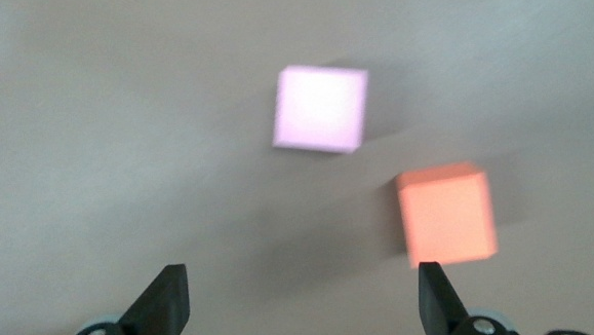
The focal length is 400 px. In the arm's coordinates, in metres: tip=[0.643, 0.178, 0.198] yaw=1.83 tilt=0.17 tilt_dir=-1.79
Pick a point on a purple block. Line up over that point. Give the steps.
Purple block: pixel (320, 102)
Where the gripper would land: (350, 180)
Error right in the picture: about -0.016 m
Error up in the picture: about 0.071 m
Picture right, in the arm's axes = (cos(yaw), sin(yaw)) = (cos(1.83), sin(1.83)) = (-0.256, 0.967)
Picture up, in the arm's axes = (-sin(yaw), cos(yaw)) = (-0.967, -0.256)
Move = error right * picture right + error up * picture up = -0.016 * (-0.256, 0.967) + 0.071 * (-0.967, -0.256) = (-0.065, -0.034) m
New position = tip + move = (0.643, 0.178) + (-0.065, -0.034) = (0.578, 0.144) m
Distance to move = sqrt((-0.065)^2 + (-0.034)^2) = 0.073 m
Already lined up (within 0.02 m)? 0.073 >= 0.02, so no
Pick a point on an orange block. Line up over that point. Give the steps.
Orange block: pixel (445, 199)
Where the gripper would land: (350, 180)
Error right in the picture: about 0.077 m
Error up in the picture: about -0.004 m
Picture right, in the arm's axes = (cos(yaw), sin(yaw)) = (cos(1.83), sin(1.83)) = (-0.256, 0.967)
Picture up, in the arm's axes = (-sin(yaw), cos(yaw)) = (-0.967, -0.256)
Move = error right * picture right + error up * picture up = 0.077 * (-0.256, 0.967) + (-0.004) * (-0.967, -0.256) = (-0.016, 0.075) m
New position = tip + move = (0.643, 0.178) + (-0.016, 0.075) = (0.627, 0.253) m
Distance to move = sqrt((-0.016)^2 + 0.075^2) = 0.077 m
Already lined up (within 0.02 m)? 0.077 >= 0.02, so no
